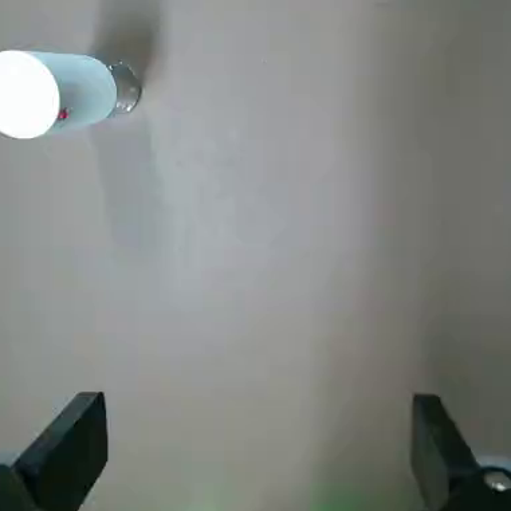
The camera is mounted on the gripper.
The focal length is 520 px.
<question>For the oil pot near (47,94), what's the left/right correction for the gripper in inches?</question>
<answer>6.4 to the left</answer>
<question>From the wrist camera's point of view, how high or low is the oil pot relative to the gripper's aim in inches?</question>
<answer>4.7 up</answer>
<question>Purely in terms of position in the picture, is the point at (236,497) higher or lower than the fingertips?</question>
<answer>lower</answer>
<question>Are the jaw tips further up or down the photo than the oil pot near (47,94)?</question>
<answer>down</answer>
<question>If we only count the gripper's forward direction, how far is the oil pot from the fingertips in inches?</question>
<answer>8.5</answer>
